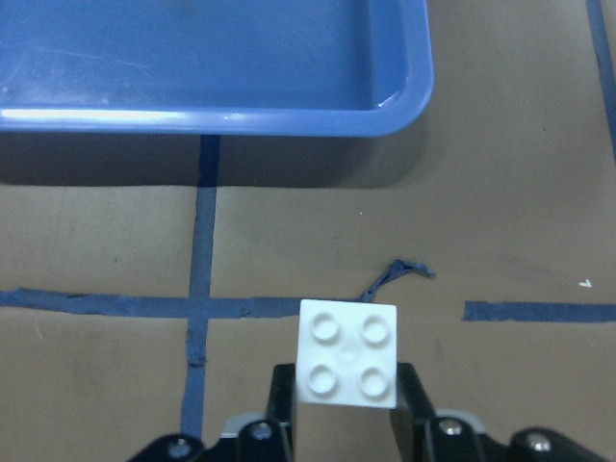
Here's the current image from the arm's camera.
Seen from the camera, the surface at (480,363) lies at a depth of 0.224m.
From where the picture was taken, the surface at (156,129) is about 0.207m away.
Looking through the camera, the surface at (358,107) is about 0.256m away.
